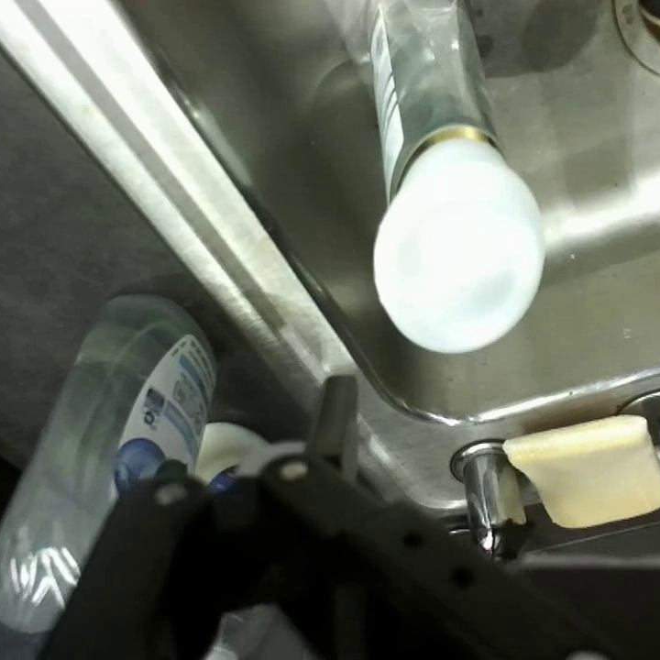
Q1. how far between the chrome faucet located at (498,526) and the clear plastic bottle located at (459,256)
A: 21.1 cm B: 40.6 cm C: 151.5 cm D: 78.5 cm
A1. A: 21.1 cm

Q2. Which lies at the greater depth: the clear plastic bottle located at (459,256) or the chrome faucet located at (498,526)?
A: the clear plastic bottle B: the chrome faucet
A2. B: the chrome faucet

